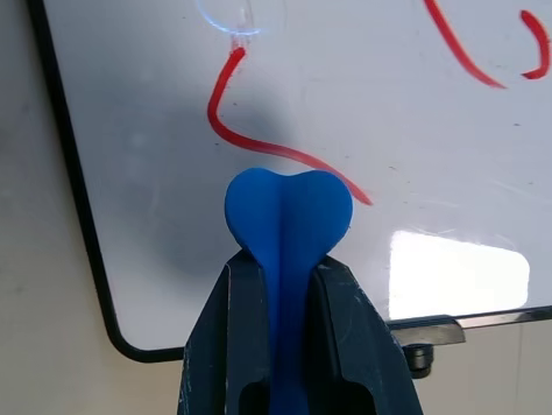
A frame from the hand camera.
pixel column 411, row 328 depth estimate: 7 inches
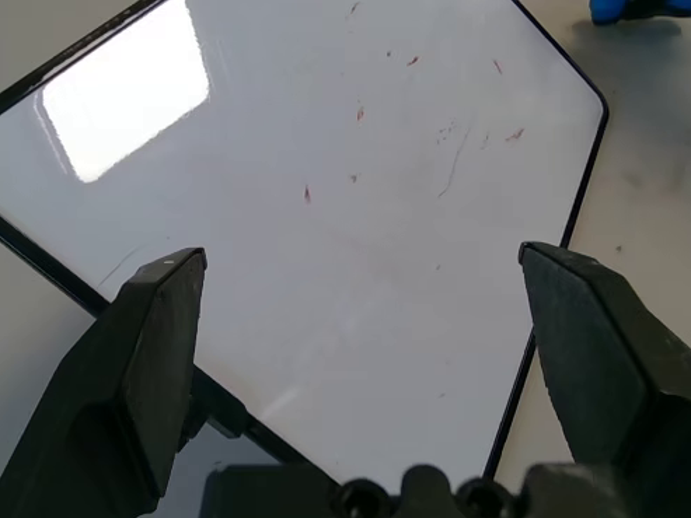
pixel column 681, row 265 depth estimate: 10 inches
